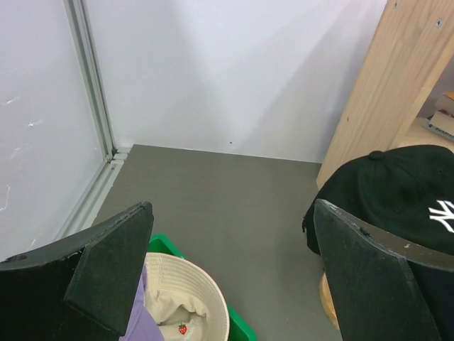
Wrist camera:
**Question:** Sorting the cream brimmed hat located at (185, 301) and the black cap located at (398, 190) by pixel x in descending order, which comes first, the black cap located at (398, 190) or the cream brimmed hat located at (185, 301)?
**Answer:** The black cap.

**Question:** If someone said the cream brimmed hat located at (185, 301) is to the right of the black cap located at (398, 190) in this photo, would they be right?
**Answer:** No.

